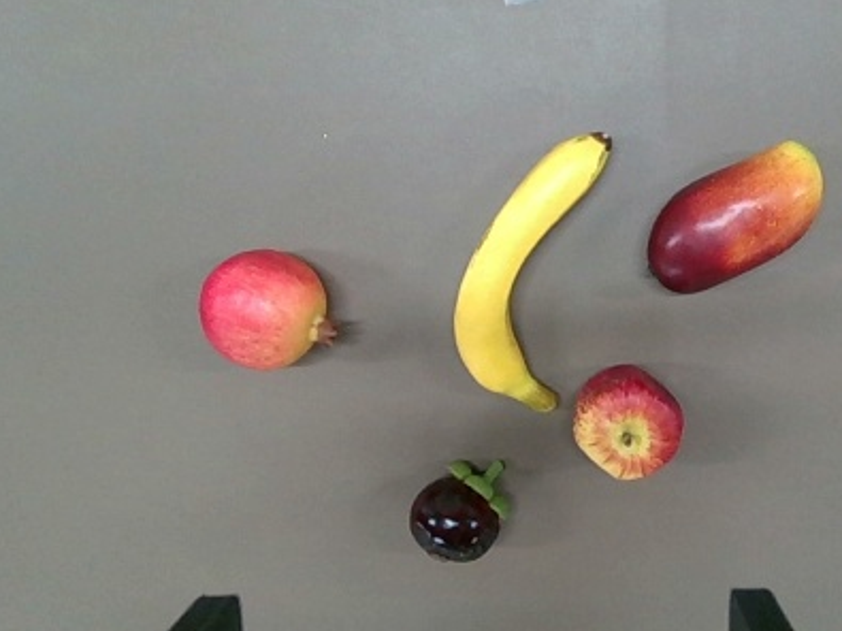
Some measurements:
Would a hand coming straight in from the right edge of the frame pass the red-and-yellow mango-like fruit at pixel (738,216)'s horizontal position before reaching the dark purple mangosteen's? -> yes
After a horizontal flip of this frame, like a selfie preview, where would the apple appear: right or left? -> left
To slide the red-and-yellow mango-like fruit at pixel (738,216) toward the dark purple mangosteen, which way should I push it, right or left, from the camera's view? -> left
To help someone find the banana, should I tell them to look left of the smooth pinkish-red round fruit at pixel (267,308) in the image? -> no
If y grows downward from the top of the photo, does the apple have a bigger y than the red-and-yellow mango-like fruit at pixel (738,216)? -> yes
Slicing the image top to bottom at a point between the banana and the smooth pinkish-red round fruit at pixel (267,308), would the banana be in the right or left half? -> right
